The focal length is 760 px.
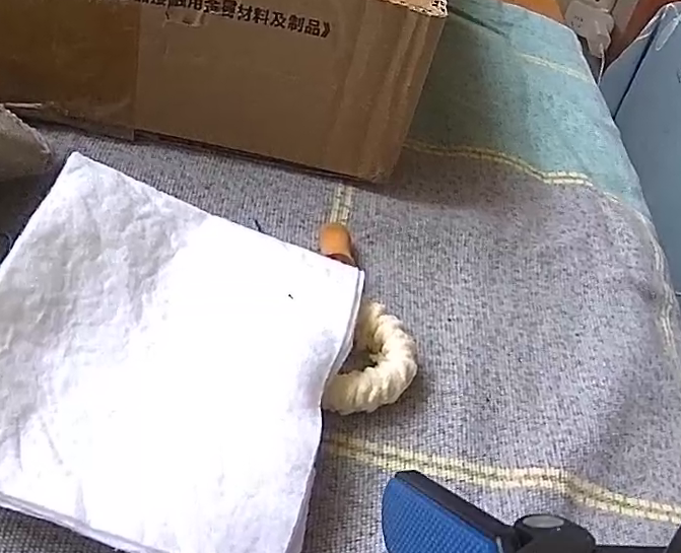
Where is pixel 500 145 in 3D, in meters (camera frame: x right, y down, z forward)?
(0.075, -0.058, 0.337)

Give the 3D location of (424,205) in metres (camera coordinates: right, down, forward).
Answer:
(0.033, -0.027, 0.291)

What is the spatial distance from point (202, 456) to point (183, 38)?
0.14m

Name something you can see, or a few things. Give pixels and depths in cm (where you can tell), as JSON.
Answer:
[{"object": "folded white cloth", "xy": [148, 352], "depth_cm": 19.1}, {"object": "cream braided ring", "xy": [382, 371]}]

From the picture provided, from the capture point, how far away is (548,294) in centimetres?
27.9

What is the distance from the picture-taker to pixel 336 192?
0.28 metres

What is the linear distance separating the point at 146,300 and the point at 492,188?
167 millimetres

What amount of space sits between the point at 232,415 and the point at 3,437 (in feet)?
0.18

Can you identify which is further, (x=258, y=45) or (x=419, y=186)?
(x=419, y=186)

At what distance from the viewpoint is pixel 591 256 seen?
29.8 cm

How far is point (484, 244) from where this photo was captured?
0.28 meters

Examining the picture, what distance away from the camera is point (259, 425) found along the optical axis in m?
0.18

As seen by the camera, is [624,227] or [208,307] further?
[624,227]

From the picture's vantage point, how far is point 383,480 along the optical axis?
210mm

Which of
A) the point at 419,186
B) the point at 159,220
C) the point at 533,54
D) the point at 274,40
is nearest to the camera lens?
the point at 159,220

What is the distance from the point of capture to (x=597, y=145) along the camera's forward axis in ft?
1.20

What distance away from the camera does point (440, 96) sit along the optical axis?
35.3cm

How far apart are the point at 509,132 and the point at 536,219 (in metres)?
0.06
